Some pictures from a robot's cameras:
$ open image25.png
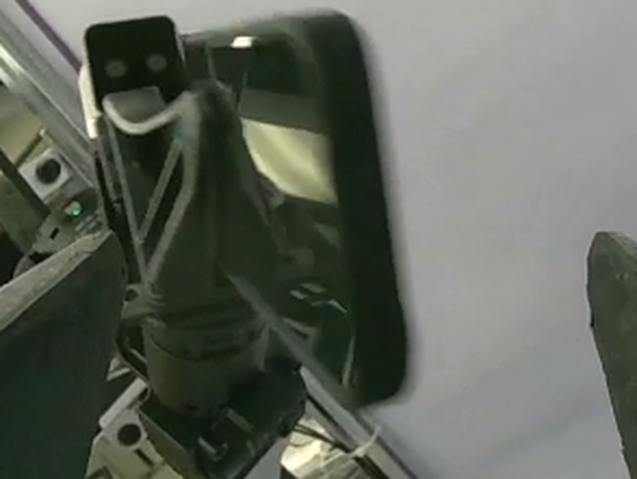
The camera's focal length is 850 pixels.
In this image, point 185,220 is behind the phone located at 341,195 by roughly 11 cm.
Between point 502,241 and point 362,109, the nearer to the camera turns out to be point 362,109.
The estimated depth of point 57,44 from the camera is 79 cm.
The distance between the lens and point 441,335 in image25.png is 77 cm.
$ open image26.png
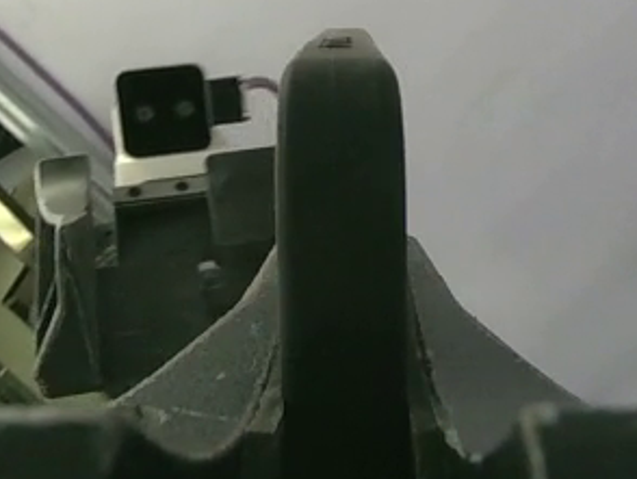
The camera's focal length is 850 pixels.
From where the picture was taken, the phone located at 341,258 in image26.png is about 7 cm away.
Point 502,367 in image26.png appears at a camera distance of 9 cm.
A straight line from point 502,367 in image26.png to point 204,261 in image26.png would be 27 cm long.
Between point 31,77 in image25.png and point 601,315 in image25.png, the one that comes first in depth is point 601,315 in image25.png.
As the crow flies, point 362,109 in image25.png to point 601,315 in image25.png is 5 cm.
